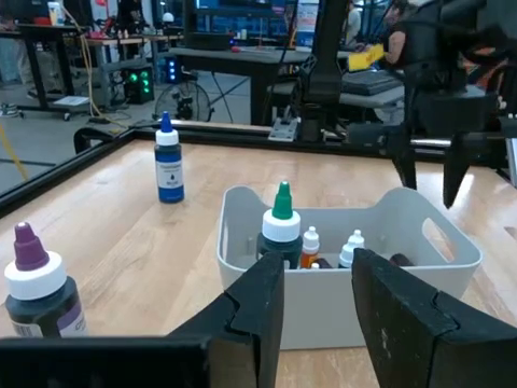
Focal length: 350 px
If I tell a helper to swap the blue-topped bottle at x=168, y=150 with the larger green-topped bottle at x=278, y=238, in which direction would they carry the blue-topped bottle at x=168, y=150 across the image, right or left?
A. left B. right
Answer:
B
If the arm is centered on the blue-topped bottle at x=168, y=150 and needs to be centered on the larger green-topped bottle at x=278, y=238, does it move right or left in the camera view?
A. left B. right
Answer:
B
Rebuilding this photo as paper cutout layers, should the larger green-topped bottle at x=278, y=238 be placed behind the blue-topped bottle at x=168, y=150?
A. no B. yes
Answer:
A
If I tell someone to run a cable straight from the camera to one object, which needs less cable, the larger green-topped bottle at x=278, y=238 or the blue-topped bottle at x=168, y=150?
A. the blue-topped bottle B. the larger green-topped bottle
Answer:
B
